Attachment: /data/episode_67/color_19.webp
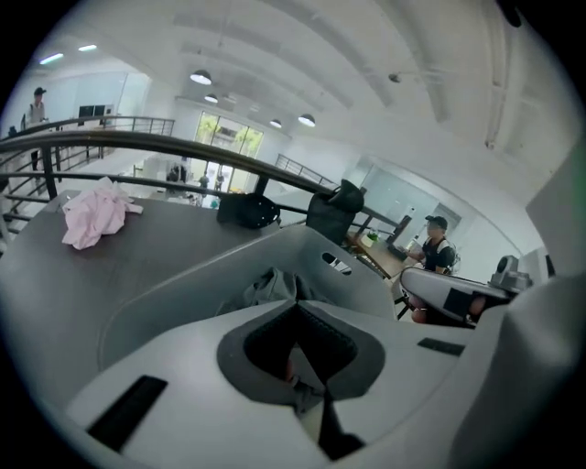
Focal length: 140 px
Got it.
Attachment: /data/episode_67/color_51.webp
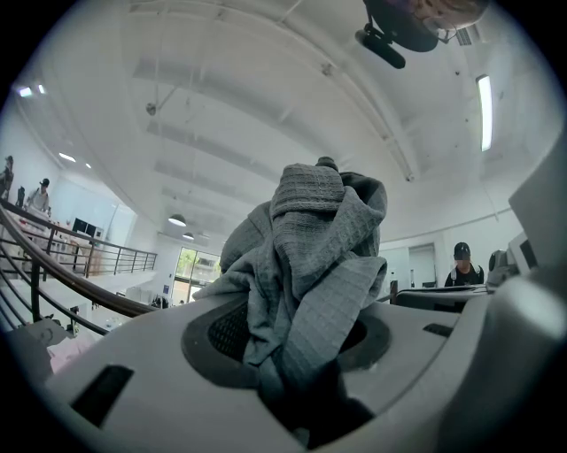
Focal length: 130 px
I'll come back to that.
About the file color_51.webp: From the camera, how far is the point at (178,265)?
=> About 527 cm from the camera.
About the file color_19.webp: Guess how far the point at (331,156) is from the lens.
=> The camera is 433 cm from the point at (331,156).
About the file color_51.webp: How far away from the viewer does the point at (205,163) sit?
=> 300 cm.
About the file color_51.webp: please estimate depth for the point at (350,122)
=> Its depth is about 171 cm.
